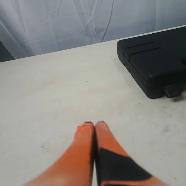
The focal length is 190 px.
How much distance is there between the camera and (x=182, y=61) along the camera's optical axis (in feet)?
1.297

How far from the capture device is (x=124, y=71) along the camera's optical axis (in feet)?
1.672

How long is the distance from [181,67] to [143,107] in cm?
10.7

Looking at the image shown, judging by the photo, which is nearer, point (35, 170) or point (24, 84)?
point (35, 170)

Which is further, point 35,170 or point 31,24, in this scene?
point 31,24

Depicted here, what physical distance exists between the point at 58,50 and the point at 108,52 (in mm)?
252

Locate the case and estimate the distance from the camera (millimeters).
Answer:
[170,58], 402 millimeters

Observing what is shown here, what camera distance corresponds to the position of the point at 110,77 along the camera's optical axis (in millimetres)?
494

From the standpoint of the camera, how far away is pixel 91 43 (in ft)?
2.560

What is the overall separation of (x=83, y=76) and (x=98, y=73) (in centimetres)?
4.3

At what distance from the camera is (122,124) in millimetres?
361

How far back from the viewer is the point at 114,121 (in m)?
0.370

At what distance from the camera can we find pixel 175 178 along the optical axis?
27.4 cm

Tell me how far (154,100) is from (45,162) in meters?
0.240

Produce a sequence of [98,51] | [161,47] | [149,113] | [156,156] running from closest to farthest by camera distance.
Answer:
[156,156]
[149,113]
[161,47]
[98,51]

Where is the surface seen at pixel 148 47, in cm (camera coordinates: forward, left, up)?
(46.5, -13.7, 11.2)

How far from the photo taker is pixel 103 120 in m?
0.372

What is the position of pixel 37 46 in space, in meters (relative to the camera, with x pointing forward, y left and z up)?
(0.755, 0.223, 0.185)
